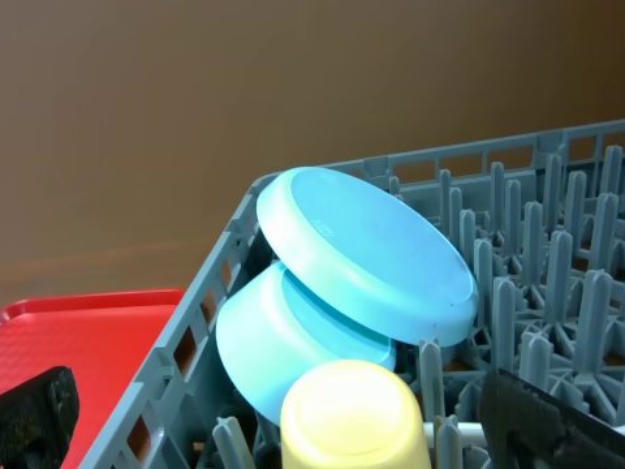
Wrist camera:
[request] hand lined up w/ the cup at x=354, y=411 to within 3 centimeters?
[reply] No.
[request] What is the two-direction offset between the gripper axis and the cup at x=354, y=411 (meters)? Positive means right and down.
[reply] 0.031, 0.064
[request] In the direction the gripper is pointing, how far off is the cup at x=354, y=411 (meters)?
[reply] 0.053
